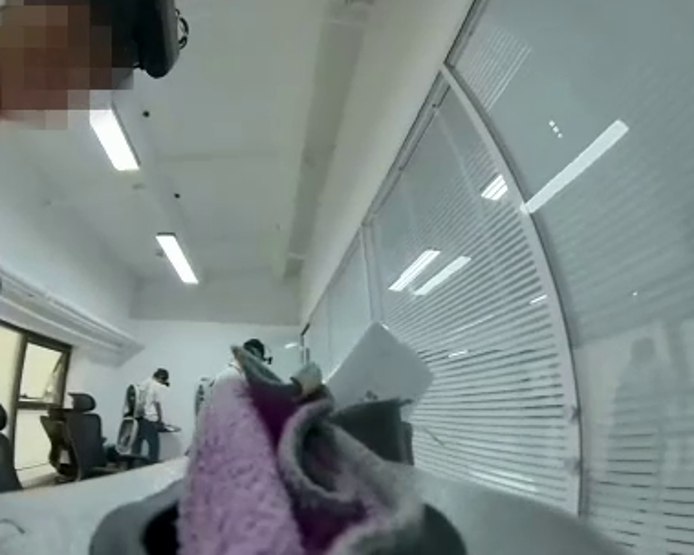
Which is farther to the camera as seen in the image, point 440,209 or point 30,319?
point 30,319

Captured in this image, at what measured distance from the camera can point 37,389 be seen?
213.3cm

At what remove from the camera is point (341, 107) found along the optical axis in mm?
2192

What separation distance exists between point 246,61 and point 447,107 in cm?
158.0

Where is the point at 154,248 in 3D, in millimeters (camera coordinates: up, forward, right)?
(507, 3433, -2765)

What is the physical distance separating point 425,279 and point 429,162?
0.486 metres

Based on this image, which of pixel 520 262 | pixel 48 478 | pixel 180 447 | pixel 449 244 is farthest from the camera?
pixel 180 447

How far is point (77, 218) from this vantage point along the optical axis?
102.65 inches

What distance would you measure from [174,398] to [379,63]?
4.715m

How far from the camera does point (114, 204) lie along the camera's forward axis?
2.567 meters

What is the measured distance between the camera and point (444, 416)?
924 millimetres

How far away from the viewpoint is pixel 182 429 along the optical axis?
331.4 cm

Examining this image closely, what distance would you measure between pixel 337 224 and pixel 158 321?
12.016ft

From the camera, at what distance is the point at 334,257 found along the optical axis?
99.93 inches

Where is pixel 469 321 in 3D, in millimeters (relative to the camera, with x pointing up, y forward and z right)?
(-132, 880, 395)

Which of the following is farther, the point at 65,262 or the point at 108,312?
the point at 108,312

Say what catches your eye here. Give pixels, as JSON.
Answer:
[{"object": "remote", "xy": [385, 369]}, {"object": "cloth", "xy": [273, 548]}]

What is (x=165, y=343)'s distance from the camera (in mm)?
3847
